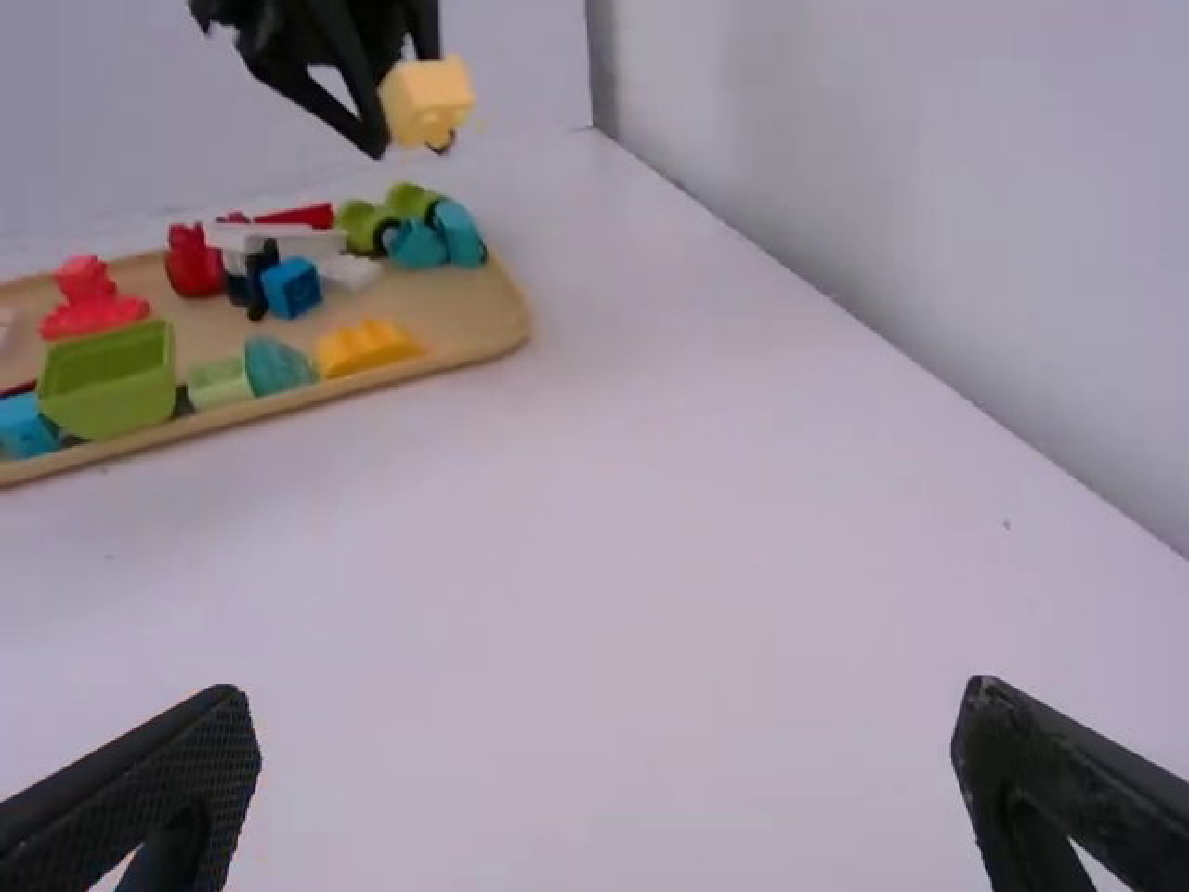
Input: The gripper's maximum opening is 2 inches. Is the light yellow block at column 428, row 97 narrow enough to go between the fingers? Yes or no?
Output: yes
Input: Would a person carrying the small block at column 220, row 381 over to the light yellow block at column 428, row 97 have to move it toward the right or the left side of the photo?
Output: right
